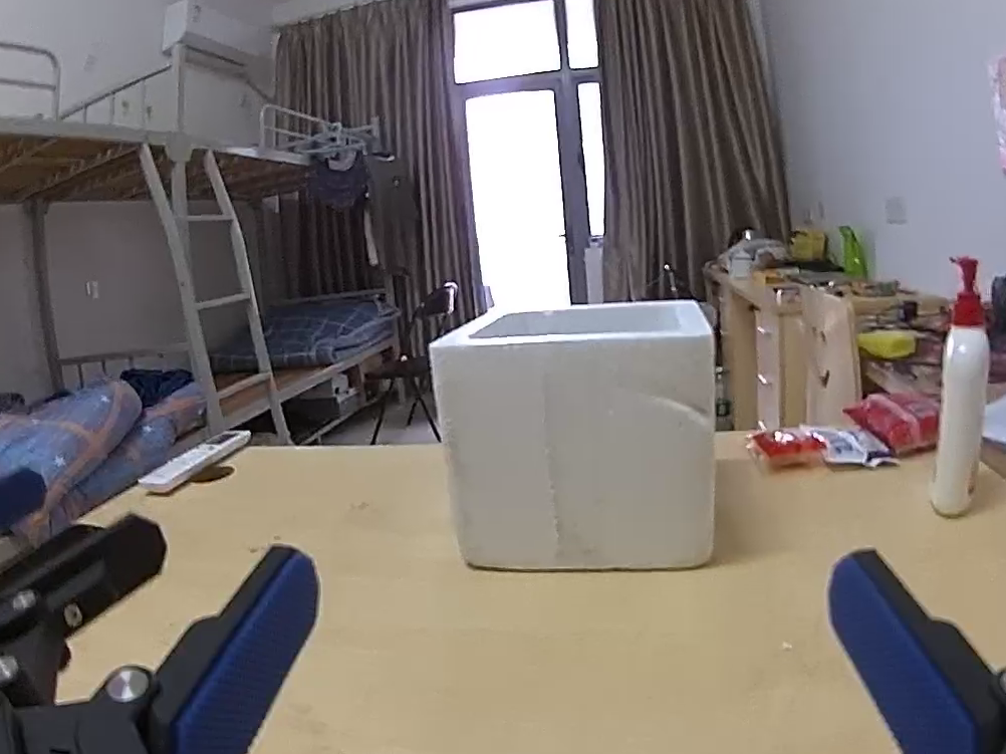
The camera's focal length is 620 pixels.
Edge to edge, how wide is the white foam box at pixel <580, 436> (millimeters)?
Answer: 173
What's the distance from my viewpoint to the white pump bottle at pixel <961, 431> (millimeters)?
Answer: 392
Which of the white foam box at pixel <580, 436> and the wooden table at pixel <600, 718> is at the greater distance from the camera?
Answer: white foam box
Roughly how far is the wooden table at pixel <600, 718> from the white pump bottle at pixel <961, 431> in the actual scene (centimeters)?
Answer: 32.9
